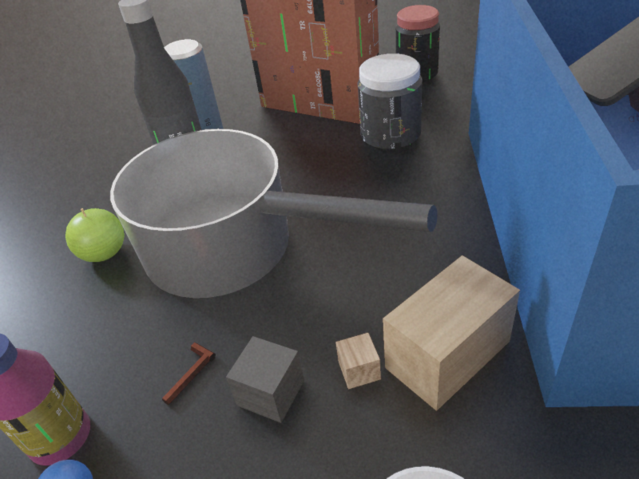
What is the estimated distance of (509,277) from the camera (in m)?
0.541

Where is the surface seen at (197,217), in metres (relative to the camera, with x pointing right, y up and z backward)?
(-0.144, 0.026, -0.655)

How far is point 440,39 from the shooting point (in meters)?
0.949

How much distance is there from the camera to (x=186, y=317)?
21.56 inches

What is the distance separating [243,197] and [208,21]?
610 mm

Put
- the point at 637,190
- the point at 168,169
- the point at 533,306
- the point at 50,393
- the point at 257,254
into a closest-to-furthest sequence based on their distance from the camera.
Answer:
the point at 637,190, the point at 50,393, the point at 533,306, the point at 257,254, the point at 168,169

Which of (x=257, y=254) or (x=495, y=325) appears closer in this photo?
(x=495, y=325)

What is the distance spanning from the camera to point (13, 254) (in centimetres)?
64.8

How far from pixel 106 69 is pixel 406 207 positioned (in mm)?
773

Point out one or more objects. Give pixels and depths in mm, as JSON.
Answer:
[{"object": "block", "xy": [449, 330], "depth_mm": 420}, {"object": "jar", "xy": [419, 37], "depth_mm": 792}]

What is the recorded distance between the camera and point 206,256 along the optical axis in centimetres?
52.4

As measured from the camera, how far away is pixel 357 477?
413 millimetres

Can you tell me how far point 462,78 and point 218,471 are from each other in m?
0.661

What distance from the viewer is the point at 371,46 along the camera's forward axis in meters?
0.740

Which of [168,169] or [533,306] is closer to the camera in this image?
[533,306]

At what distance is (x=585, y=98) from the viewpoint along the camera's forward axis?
0.355 metres

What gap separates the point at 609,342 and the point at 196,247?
0.347 meters

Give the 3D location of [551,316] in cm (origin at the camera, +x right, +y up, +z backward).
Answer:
(17.3, -5.7, -41.2)
